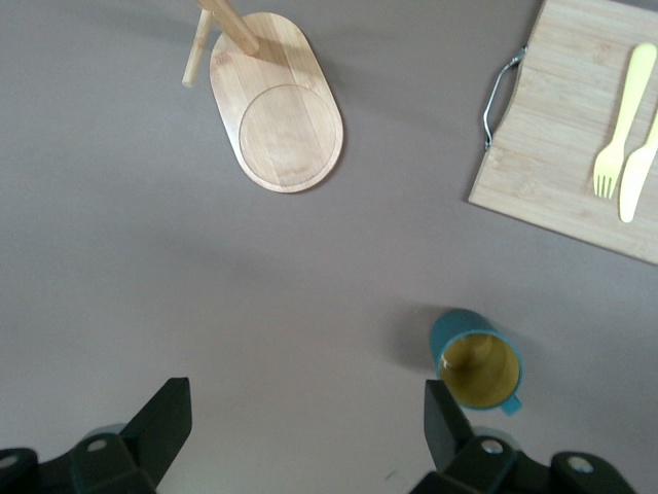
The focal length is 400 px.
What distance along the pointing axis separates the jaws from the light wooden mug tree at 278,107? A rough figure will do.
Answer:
33 cm.
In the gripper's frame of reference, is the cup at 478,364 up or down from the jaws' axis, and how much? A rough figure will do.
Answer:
Down 10 cm.
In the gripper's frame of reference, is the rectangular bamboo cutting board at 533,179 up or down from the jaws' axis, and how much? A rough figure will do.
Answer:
Up 12 cm.
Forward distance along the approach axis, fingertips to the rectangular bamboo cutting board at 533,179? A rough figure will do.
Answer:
29 cm.
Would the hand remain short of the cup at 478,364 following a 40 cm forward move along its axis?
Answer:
No.
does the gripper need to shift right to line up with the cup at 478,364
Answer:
Yes.
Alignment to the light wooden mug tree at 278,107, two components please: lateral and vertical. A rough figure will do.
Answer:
Left 6 cm, up 21 cm.
